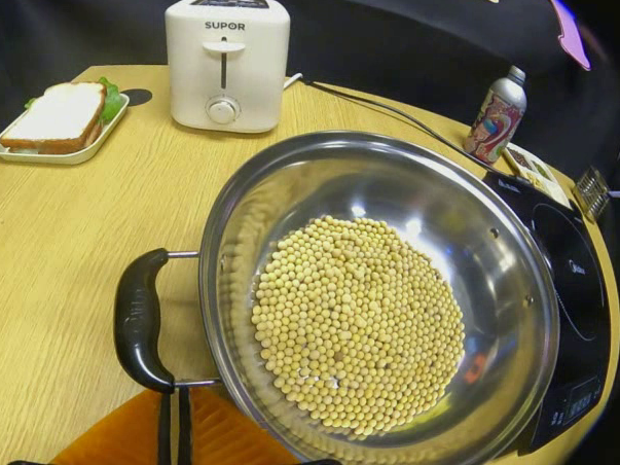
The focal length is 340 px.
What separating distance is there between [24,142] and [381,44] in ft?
1.855

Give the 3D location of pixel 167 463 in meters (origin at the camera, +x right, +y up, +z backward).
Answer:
(-0.033, -0.077, -0.067)

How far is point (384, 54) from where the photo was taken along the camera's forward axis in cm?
50.6

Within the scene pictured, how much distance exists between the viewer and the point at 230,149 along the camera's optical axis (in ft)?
1.037

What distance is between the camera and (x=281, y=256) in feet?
0.777

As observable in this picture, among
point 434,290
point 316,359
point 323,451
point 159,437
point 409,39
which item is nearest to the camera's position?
point 159,437

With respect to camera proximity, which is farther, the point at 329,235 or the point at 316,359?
the point at 329,235

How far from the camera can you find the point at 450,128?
19.84 inches

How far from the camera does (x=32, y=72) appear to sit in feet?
1.300

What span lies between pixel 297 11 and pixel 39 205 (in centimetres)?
49.7

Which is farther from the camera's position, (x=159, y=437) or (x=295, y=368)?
(x=295, y=368)

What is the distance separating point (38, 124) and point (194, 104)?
164 millimetres

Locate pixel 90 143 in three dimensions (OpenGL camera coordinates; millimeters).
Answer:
(-200, 103, -252)

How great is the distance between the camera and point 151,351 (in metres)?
0.111

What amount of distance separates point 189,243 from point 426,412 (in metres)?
0.227

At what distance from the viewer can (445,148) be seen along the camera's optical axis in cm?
44.5

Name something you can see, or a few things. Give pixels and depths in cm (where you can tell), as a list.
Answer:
- pot [379,310]: 23.6 cm
- induction cooktop [567,284]

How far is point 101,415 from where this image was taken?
0.130 metres
